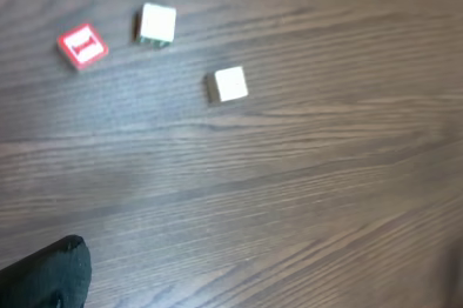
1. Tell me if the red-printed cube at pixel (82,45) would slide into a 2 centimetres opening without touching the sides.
no
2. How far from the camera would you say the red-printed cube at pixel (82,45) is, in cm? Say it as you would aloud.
thirty-two centimetres
